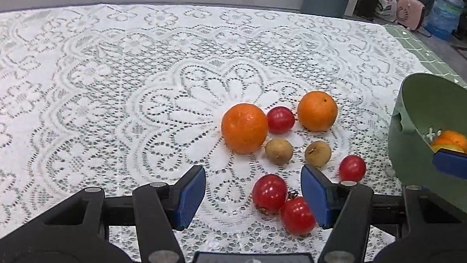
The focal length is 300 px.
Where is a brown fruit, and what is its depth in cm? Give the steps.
Location: (319, 151)
Edges: (306, 148), (330, 158)
Apparent size = sqrt((330 - 306)^2 + (158 - 148)^2) = 26 px
Actual size: about 2.7 cm
Distance = focal length * actual size / apparent size = 300 * 2.7 / 26 = 31.2 cm
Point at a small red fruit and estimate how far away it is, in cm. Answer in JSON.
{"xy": [352, 169], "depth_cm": 28.1}
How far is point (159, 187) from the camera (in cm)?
10.4
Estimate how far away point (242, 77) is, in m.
0.399
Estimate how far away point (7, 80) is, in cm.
29.9
